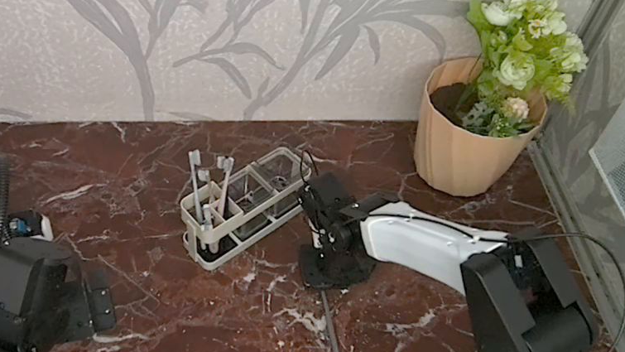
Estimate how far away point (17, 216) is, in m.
0.642
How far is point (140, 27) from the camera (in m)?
1.102
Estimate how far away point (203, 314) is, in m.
0.969
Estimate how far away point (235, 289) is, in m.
1.000
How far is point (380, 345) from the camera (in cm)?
93.8
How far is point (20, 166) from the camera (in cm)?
117.4
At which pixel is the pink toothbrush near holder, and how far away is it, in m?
(225, 162), 0.924 m
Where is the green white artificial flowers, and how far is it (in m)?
(530, 55), 0.933 m
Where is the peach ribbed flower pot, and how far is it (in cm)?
(456, 158), 102.9 cm
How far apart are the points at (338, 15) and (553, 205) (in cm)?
52.7
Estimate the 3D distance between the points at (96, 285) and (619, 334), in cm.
86.3
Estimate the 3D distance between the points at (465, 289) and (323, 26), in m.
0.669
